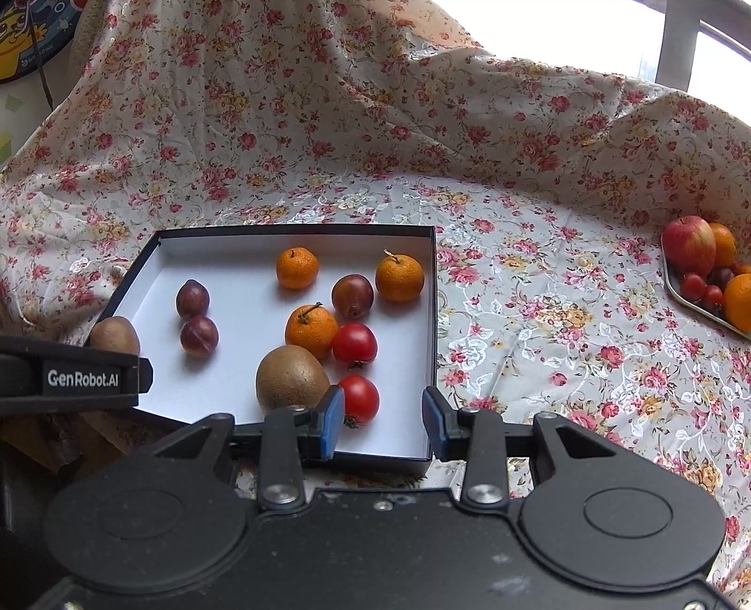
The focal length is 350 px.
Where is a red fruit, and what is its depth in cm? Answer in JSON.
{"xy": [361, 394], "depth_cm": 22.9}
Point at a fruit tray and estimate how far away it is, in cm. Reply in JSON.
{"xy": [233, 261], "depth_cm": 36.2}
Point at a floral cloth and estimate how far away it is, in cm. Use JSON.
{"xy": [210, 110], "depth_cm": 41.0}
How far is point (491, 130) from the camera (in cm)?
42.3
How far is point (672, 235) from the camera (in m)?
0.31
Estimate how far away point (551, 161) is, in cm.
40.4
